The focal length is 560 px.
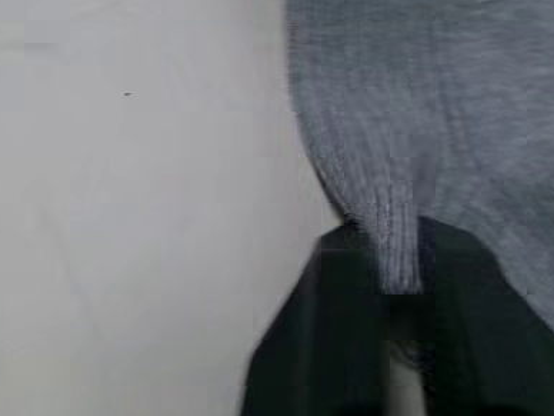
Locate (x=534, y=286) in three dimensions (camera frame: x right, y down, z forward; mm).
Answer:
(44, 13, 91)

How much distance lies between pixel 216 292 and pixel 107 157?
32mm

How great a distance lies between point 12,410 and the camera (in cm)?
8.7

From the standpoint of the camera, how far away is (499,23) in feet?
0.362

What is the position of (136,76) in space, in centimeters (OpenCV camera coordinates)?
(-2.7, -2.5, 11.0)

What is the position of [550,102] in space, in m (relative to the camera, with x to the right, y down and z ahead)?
(0.054, -0.021, 0.104)

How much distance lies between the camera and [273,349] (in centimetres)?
6.9

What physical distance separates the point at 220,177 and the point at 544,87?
2.62 inches

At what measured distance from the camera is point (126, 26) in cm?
11.4

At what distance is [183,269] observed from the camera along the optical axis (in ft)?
0.313

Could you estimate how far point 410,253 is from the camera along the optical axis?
0.087 metres

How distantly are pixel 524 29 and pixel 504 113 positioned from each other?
0.022 meters

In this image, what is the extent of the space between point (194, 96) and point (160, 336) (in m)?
0.044

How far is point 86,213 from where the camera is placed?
9.9 centimetres

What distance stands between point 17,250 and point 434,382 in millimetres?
69

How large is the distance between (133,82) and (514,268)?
78 millimetres

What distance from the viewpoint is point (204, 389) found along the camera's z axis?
88 millimetres

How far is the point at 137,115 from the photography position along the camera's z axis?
10.6 cm

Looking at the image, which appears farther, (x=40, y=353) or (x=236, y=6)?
(x=236, y=6)
